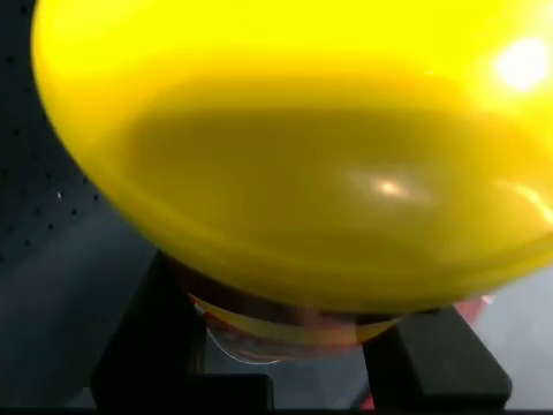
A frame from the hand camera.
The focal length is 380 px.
[request] Give the depth of point (81, 357) relative to the camera. Answer in a sentence.
[reply] It's roughly 276 millimetres from the lens.
[request] Which is at less depth: point (72, 366) or point (7, 281)? Answer in a sentence.
[reply] It looks like point (72, 366) is nearer.
[request] Determine whether point (31, 194) or point (54, 369) is closer to the camera. Tell me briefly.
[reply] Should be point (54, 369).
